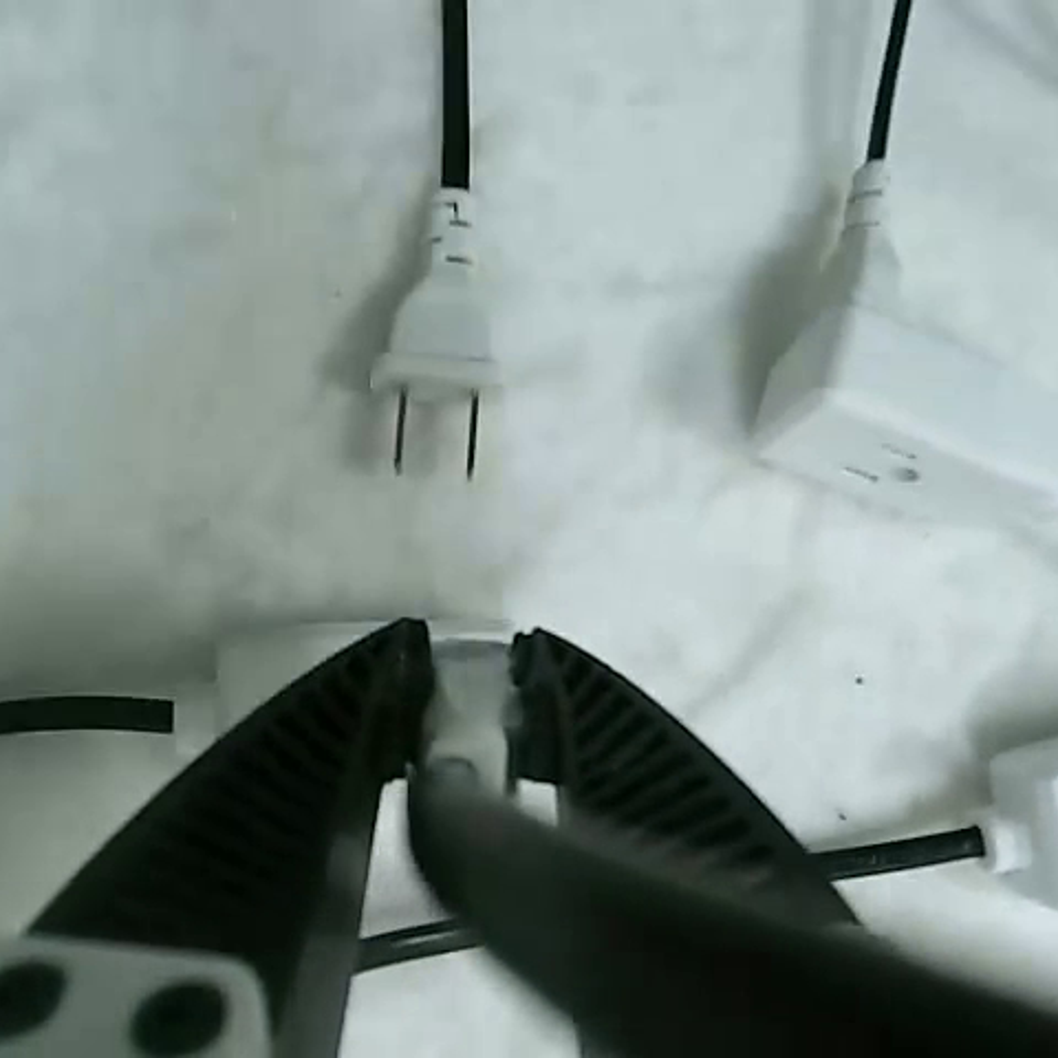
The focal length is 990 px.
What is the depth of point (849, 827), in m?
0.189
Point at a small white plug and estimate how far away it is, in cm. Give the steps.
Location: (441, 362)
Edges: (395, 321), (490, 349)
Span in the image = sqrt((490 - 395)^2 + (349 - 321)^2) = 99 px
True span ≈ 1.8 cm
Depth = focal length * true span / span in the image = 990 * 1.8 / 99 = 18.0 cm
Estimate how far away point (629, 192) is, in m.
0.199
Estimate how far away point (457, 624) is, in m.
0.181
